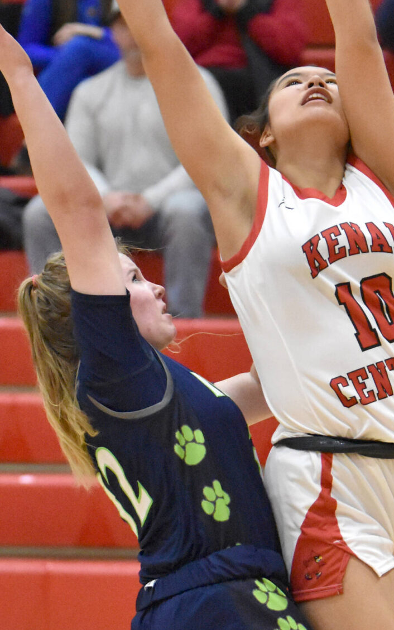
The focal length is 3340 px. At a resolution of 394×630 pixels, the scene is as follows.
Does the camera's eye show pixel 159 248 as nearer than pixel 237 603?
No

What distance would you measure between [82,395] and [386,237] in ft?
1.93

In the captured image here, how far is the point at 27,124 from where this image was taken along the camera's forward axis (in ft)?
16.9

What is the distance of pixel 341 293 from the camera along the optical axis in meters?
5.29

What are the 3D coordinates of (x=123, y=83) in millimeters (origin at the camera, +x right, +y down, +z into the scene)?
(-328, -1035, 15003)

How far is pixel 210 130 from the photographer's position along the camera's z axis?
542 centimetres

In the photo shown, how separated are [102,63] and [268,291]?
34.8 feet

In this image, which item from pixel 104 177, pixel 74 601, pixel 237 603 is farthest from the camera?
pixel 104 177

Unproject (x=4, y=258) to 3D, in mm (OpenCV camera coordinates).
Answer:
(-879, -257, 15268)

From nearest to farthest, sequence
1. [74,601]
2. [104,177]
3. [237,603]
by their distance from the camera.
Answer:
[237,603]
[74,601]
[104,177]

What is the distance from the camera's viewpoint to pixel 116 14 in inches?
612

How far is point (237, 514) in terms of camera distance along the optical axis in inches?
202

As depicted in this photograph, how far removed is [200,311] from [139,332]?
9.01 metres

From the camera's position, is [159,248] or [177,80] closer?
[177,80]

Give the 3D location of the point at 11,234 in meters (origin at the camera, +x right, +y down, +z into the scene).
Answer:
(-0.84, -0.36, 15.22)

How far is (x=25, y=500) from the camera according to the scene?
1343 cm

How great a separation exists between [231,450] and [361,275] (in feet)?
1.22

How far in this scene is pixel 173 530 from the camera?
5.12 m

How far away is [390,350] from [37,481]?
8.19m

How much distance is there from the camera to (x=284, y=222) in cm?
536

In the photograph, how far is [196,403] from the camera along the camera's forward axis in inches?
205

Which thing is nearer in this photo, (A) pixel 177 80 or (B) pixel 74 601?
(A) pixel 177 80

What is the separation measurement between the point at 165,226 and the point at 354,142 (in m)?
8.54
